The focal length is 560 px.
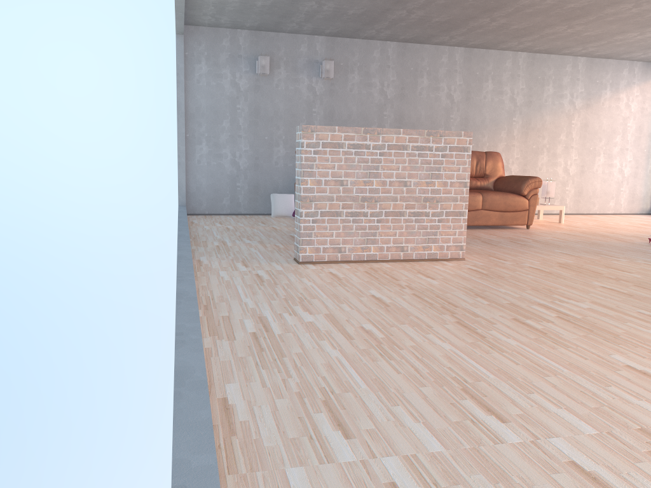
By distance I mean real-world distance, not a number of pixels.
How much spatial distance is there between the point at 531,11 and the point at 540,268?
11.0ft

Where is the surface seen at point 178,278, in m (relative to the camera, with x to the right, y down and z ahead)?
(-0.81, 0.19, 3.12)

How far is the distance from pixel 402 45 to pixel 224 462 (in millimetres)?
7495

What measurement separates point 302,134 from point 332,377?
2.47m

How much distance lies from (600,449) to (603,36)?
7.17 metres

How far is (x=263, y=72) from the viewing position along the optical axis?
7.45m

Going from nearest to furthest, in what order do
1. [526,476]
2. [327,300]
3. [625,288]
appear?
[526,476]
[327,300]
[625,288]

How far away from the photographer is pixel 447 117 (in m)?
8.38

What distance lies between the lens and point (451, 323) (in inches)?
113

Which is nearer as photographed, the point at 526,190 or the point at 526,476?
the point at 526,476

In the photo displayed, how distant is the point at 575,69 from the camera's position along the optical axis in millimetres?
8781

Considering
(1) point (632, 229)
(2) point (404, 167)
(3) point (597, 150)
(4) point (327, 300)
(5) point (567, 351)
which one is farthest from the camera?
(3) point (597, 150)

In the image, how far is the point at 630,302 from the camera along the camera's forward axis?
340 centimetres

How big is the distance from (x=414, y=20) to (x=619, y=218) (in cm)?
458

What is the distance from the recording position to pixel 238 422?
1750mm

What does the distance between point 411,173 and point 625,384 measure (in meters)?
2.62

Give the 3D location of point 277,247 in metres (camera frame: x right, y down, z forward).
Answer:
(-0.44, 0.03, 5.14)

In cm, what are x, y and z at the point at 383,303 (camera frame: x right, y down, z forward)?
(33, 34, 324)

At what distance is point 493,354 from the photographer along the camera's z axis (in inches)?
95.4

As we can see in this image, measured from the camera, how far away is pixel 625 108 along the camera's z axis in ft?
29.9

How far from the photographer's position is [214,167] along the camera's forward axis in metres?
7.66

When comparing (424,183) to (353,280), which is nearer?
(353,280)

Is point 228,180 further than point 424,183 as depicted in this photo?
Yes
